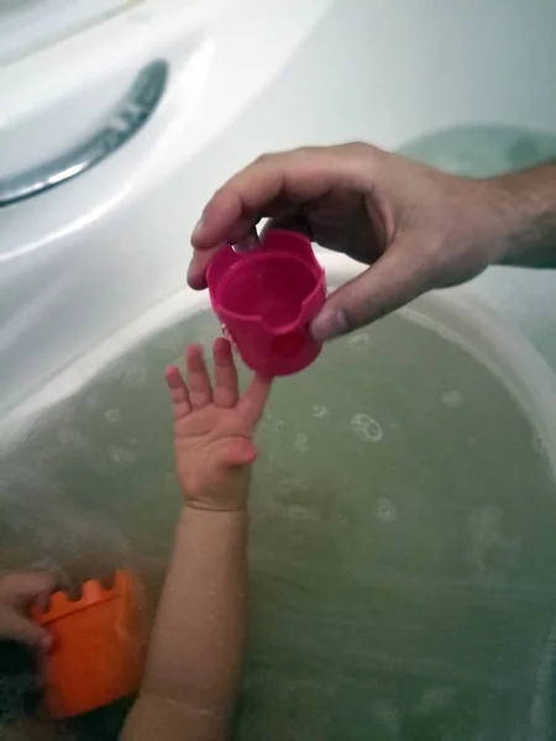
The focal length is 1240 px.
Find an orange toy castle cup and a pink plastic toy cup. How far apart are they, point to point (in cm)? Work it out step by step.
Orange toy castle cup: pixel (92, 646), depth ≈ 64.1 cm
Pink plastic toy cup: pixel (269, 301), depth ≈ 62.5 cm
Difference in the image plane ≈ 20.0 cm
Depth difference = 64.1 − 62.5 = 1.6 cm
Straight-line distance = √(difference in the image plane² + depth difference²) = √(20.0² + 1.6²) = 20.1 cm
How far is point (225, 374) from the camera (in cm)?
65.1
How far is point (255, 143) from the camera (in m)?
0.759
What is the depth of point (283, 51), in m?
0.738
